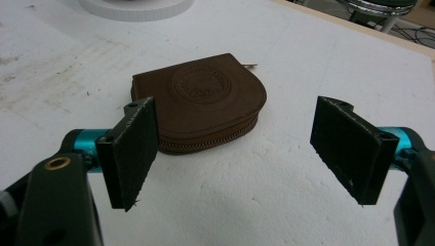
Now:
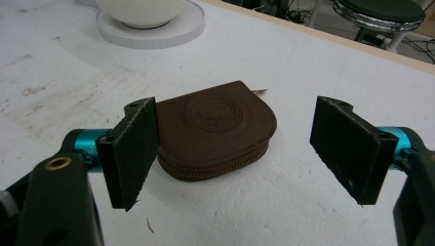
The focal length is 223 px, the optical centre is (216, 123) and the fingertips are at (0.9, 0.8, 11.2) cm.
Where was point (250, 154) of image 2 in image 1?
[239, 126]
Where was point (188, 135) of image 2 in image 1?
[173, 106]
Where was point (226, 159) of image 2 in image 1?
[213, 130]
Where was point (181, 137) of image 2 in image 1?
[165, 108]
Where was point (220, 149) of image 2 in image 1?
[207, 120]
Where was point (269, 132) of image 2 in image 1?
[258, 105]
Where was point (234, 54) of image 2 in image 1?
[224, 29]
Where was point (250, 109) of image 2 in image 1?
[240, 81]
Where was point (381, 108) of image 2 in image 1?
[371, 85]
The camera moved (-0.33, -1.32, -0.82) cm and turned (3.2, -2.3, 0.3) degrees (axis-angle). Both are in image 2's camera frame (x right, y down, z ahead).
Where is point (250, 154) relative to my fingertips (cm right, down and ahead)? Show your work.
Same point in image 1: (239, 126)
Lens distortion: small
With the camera's turn undone = (239, 126) rotated by (-3.2, 2.3, -0.3) degrees = (248, 138)
Disparity in y = 138 - 154 = -16 px
Pixels from centre = 138 - 123 = 15 px
Depth = (focal length × move down - pixels from centre × move ahead) / disparity = (223 × (-1.32) - 15 × (-0.82)) / (-16) = (-294.36 - (-12.3)) / (-16) = -282.06 / (-16) = 17.6 cm
Right of the camera = (x - centre x) × depth / focal length = (250 - 216) × 17.6 / 223 = 2.7 cm
Down from the camera = (y - centre y) × depth / focal length = (154 - 123) × 17.6 / 223 = 2.4 cm
Offset = (right, down, depth) - fingertips = (2.7, 2.4, 17.6) - (0.9, 0.8, 11.2) = (1.8, 1.6, 6.4) cm
Between the fingers? no
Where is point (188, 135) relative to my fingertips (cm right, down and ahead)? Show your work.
Same point in image 1: (173, 106)
Lens distortion: small
With the camera's turn undone = (173, 106) rotated by (-3.2, 2.3, -0.3) degrees = (182, 119)
Disparity in y = 119 - 135 = -16 px
Pixels from centre = 119 - 123 = -4 px
Depth = (focal length × move down - pixels from centre × move ahead) / disparity = (223 × (-1.32) - (-4) × (-0.82)) / (-16) = (-294.36 - 3.28) / (-16) = -297.64 / (-16) = 18.6 cm
Right of the camera = (x - centre x) × depth / focal length = (188 - 216) × 18.6 / 223 = -2.3 cm
Down from the camera = (y - centre y) × depth / focal length = (135 - 123) × 18.6 / 223 = 1.0 cm
Offset = (right, down, depth) - fingertips = (-2.3, 1.0, 18.6) - (0.9, 0.8, 11.2) = (-3.2, 0.2, 7.4) cm
Between the fingers? no
